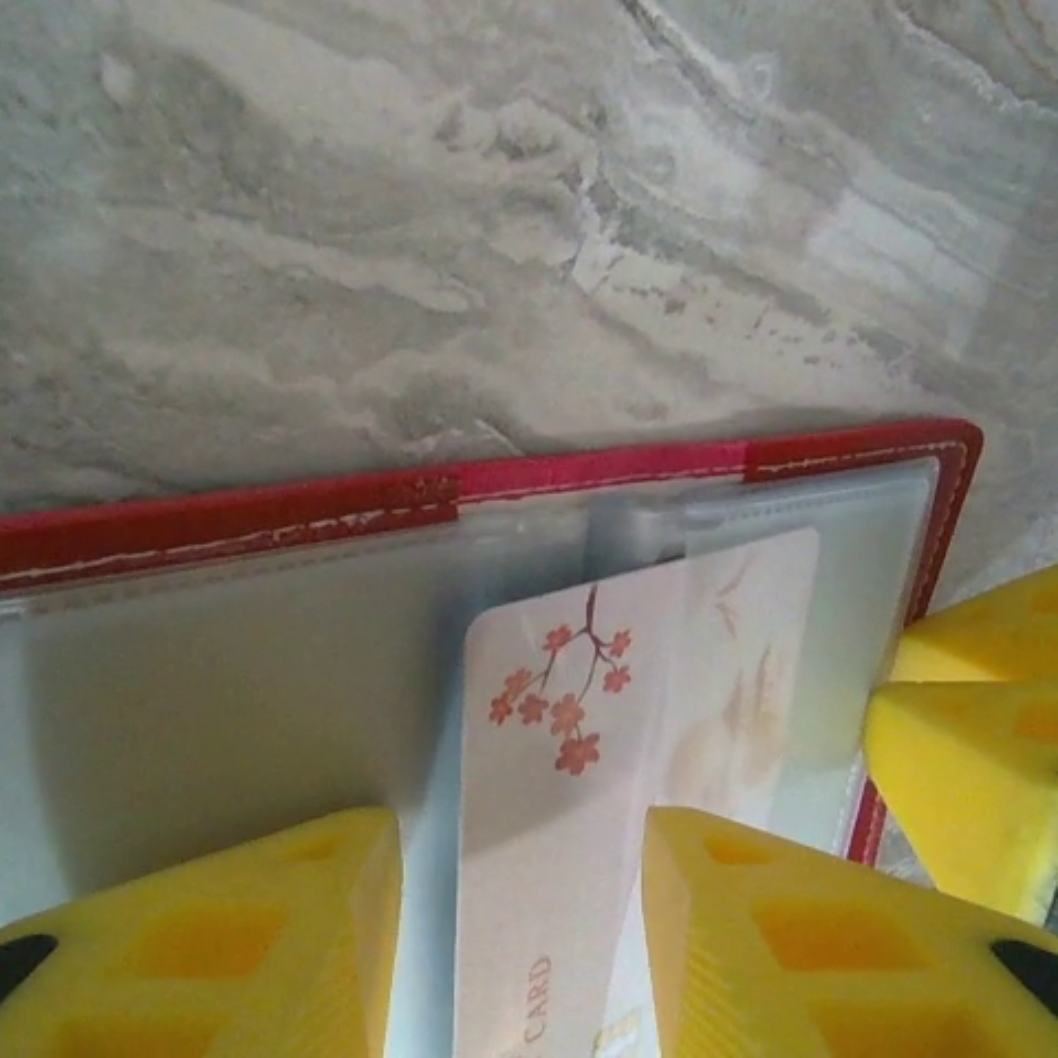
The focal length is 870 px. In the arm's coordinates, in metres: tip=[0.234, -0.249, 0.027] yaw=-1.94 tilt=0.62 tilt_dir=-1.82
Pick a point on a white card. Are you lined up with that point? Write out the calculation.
White card: at (565, 772)
Going straight down, the gripper lands at: (504, 839)
Gap right in the image ≈ 0.009 m
Gap up in the image ≈ 0.005 m
Image right, in the arm's axes = (cos(yaw), sin(yaw)) = (cos(-1.94), sin(-1.94)) = (-0.361, -0.933)
Image up, in the arm's axes = (-sin(yaw), cos(yaw)) = (0.933, -0.361)
Move = gap right × image right + gap up × image up = 0.009 × (-0.361, -0.933) + 0.005 × (0.933, -0.361) = (0.001, -0.010) m
Goal = tip + move = (0.234, -0.249) + (0.001, -0.010) = (0.235, -0.259) m
Length of the move = √(0.001² + (-0.010)²) = 0.010 m
Lined up (within 0.02 m)? 0.010 < 0.02, so yes
